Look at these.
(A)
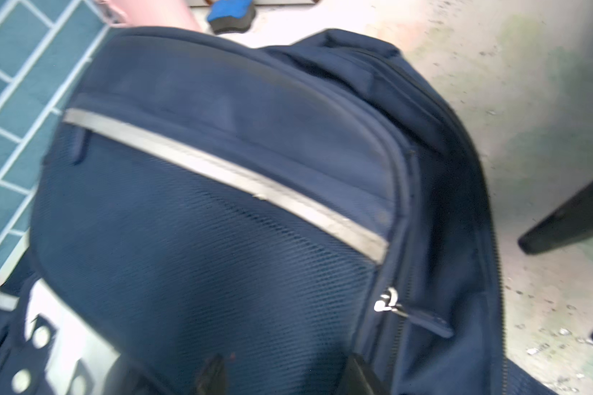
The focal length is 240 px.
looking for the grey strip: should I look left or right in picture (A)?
Left.

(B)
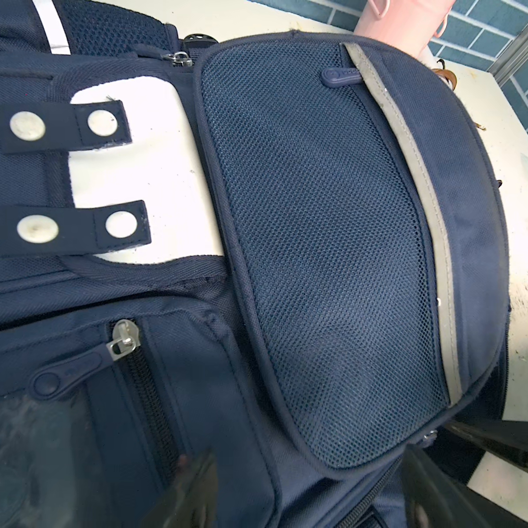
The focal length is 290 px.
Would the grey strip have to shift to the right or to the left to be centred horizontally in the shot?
Left.

